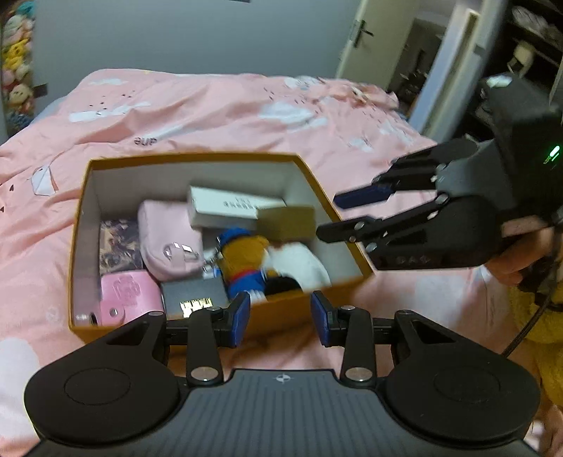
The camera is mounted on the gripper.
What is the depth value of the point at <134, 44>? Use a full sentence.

The z-distance from the camera to the point at <134, 44> is 123.6 cm.

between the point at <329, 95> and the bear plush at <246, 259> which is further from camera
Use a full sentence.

Comparing the bear plush at <246, 259> and the point at <329, 95>, the more distant object is the point at <329, 95>.

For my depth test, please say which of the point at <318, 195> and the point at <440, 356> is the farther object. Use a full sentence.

Of the point at <318, 195> and the point at <440, 356>, the more remote from the camera is the point at <318, 195>.

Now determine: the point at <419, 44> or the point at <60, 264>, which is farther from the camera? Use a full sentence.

Comparing the point at <419, 44> with the point at <60, 264>, the object at greater depth is the point at <419, 44>.

